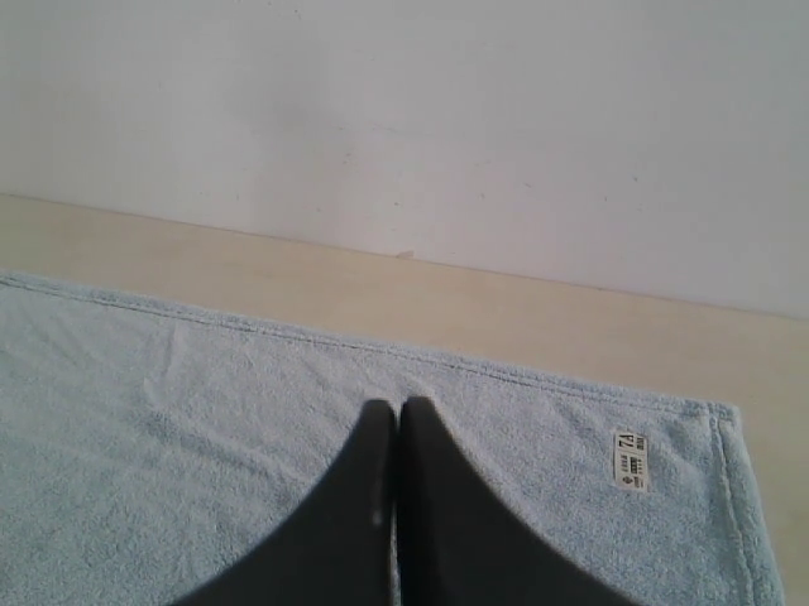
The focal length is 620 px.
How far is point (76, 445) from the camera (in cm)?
42.7
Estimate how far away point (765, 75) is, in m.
0.51
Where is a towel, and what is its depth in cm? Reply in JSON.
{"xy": [167, 428], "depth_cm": 44.0}
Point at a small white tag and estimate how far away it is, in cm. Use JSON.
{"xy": [630, 451], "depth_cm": 43.3}
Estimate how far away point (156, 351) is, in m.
0.52
